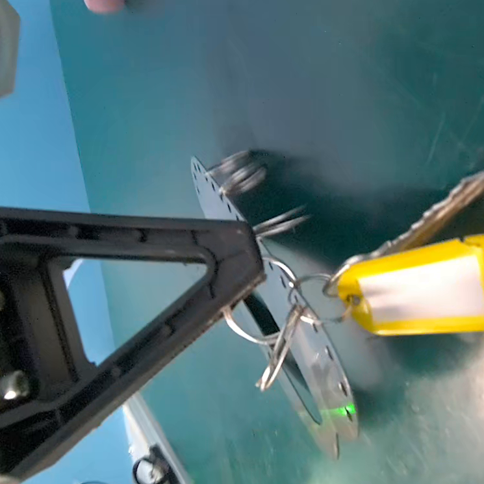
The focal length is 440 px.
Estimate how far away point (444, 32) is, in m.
0.10
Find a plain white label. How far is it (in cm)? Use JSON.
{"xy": [422, 290], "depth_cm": 10.8}
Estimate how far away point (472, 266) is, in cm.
9.8
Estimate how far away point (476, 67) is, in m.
0.10
